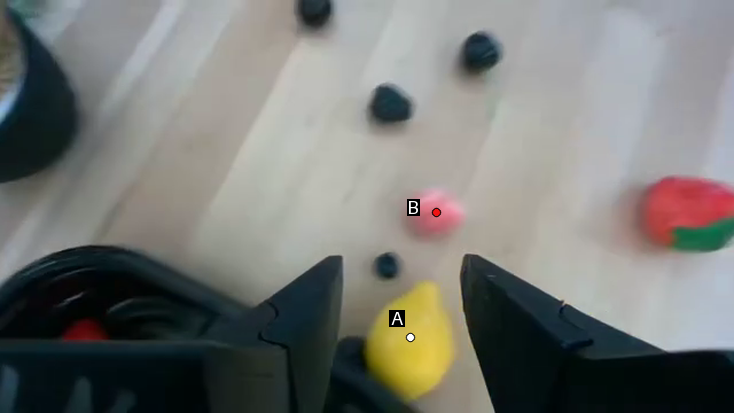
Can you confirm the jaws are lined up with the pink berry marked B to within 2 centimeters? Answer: No.
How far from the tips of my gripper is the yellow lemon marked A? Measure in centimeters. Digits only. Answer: 9.0
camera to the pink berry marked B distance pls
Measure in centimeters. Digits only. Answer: 21.4
